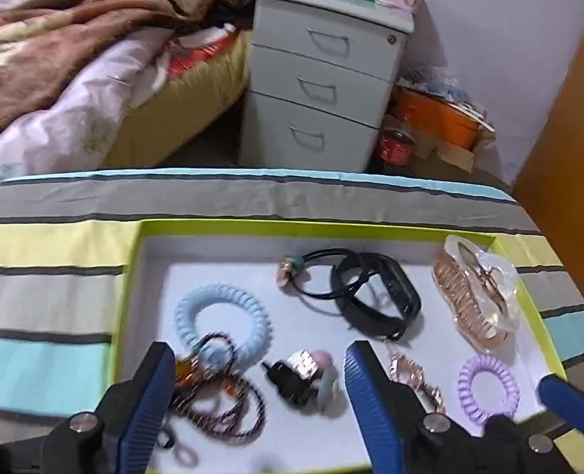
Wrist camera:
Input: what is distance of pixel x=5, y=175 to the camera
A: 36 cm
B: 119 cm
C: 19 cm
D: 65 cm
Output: A
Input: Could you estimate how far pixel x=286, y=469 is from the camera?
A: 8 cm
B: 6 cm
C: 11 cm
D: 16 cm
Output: D
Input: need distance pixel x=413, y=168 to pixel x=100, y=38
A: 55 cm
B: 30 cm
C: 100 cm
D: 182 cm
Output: C
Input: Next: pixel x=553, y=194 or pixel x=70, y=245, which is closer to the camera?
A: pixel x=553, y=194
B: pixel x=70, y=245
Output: B
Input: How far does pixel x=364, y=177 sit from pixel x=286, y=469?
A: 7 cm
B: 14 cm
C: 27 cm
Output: C
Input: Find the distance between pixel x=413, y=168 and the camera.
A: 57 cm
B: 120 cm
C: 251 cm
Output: B
